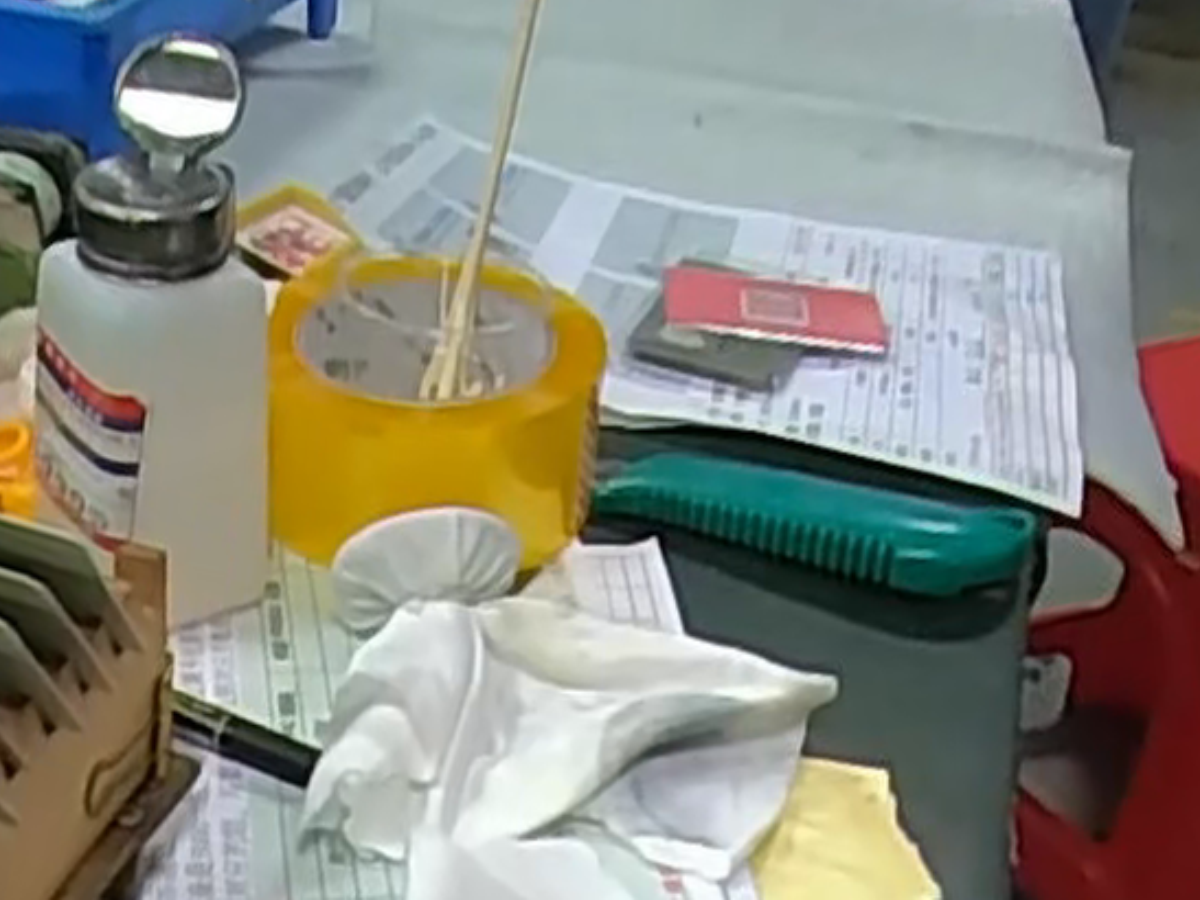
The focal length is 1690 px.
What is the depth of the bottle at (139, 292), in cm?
44.9
